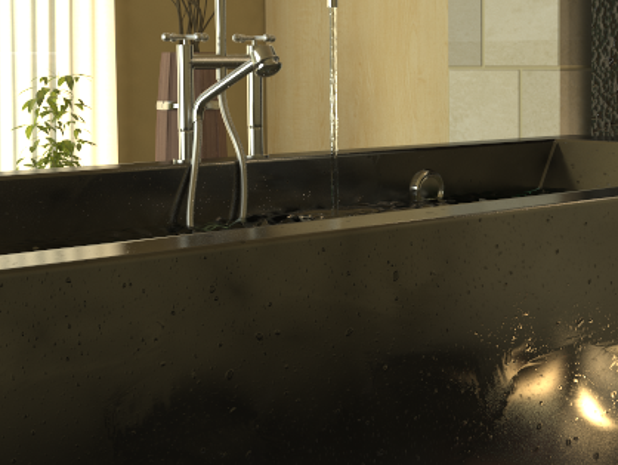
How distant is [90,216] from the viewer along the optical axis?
2.42m

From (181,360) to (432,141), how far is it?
332 cm

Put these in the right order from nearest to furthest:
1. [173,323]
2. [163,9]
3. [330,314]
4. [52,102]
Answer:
[173,323] < [330,314] < [52,102] < [163,9]

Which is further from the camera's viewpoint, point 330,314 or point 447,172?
point 447,172

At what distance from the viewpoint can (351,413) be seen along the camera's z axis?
1.55 metres

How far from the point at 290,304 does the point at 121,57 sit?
11.9 ft

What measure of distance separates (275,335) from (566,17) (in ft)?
8.16

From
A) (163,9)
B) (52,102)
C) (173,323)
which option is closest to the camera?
(173,323)

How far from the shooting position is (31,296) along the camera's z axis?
128 centimetres

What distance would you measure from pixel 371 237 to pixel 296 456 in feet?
0.86

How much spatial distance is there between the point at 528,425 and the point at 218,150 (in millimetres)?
2665

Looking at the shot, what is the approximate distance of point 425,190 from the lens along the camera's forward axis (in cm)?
291

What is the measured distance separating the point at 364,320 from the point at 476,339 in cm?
20

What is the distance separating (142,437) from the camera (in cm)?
137

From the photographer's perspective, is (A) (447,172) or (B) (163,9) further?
(B) (163,9)

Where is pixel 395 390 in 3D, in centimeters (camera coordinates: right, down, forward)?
(10, 19, 159)

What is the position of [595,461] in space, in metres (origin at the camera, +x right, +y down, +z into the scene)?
(0.40, 0.32, 1.84)

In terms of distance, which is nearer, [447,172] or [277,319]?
[277,319]

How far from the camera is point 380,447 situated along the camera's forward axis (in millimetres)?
1580

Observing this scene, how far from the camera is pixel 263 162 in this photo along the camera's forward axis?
8.68 ft

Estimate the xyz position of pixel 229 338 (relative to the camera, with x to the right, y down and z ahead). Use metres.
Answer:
(-0.08, 0.11, 1.43)

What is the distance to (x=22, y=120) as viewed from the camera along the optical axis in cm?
468

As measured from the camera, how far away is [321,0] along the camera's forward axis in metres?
5.04
